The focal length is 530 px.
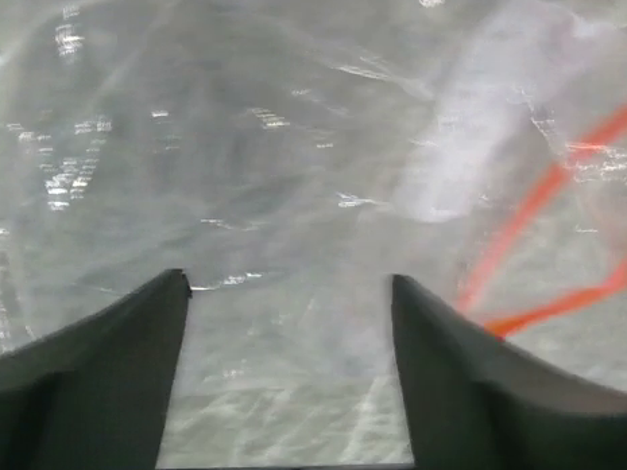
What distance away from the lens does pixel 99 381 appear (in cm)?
8.9

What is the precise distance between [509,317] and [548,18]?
0.207 m

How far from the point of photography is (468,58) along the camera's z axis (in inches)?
9.77

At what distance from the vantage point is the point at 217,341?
27.4cm

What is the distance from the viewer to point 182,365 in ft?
0.896

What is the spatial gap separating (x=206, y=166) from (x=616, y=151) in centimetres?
26.4

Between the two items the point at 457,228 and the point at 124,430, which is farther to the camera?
the point at 457,228

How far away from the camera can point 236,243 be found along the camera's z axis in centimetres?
24.7

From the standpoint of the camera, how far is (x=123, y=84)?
0.190 m

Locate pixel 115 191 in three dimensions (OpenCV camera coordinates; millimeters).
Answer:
(-79, -17, 210)

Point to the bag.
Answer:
(514, 123)

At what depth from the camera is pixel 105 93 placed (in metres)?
0.189

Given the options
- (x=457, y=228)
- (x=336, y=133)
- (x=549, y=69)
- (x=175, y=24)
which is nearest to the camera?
(x=175, y=24)

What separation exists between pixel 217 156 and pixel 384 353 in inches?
7.18

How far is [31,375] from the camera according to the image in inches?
2.92

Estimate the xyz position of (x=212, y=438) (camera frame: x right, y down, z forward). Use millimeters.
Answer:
(-60, 120, 312)

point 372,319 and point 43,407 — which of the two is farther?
point 372,319

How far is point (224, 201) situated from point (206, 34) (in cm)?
7.2
